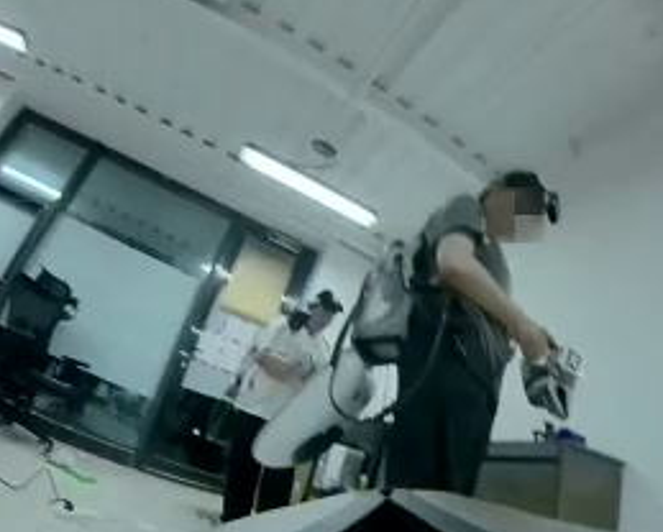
depth at the spot at (582, 292) ... 1.82 meters
straight-line distance the spot at (121, 292) to the spot at (344, 287) ... 2.09 meters
the spot at (78, 484) depth from viewpoint ... 1.58 meters
the spot at (78, 484)–the spot at (285, 124) distance ... 2.90 meters
the spot at (582, 292) ↔ the spot at (124, 254) distance ... 3.61 meters
